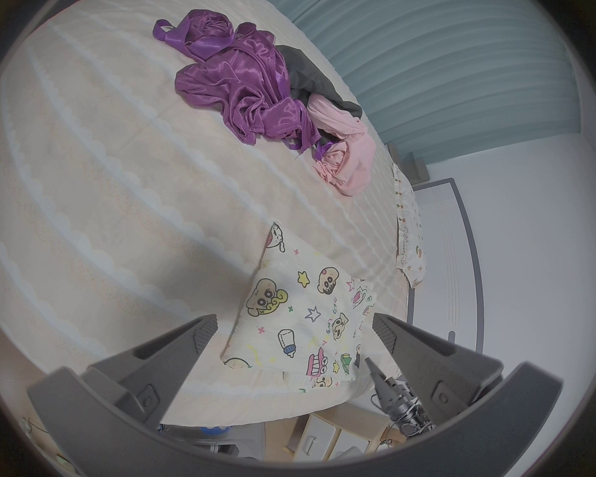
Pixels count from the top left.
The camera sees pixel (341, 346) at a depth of 270mm.
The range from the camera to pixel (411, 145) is 1268mm.
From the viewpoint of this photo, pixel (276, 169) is 258mm away.
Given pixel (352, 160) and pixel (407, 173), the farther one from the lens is pixel (407, 173).
